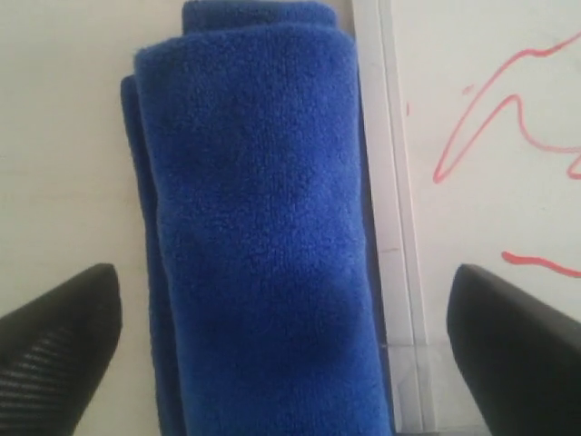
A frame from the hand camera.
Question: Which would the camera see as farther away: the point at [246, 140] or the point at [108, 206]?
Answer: point at [108, 206]

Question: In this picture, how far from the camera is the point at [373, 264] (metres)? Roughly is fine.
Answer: 0.16

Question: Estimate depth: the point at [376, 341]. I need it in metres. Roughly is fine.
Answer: 0.15

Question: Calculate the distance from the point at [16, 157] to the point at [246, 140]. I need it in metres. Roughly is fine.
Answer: 0.11

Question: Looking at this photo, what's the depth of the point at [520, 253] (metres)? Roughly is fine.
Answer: 0.16

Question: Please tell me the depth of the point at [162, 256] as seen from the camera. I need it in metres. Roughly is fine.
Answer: 0.14

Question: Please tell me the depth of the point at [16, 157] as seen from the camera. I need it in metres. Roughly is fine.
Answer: 0.18

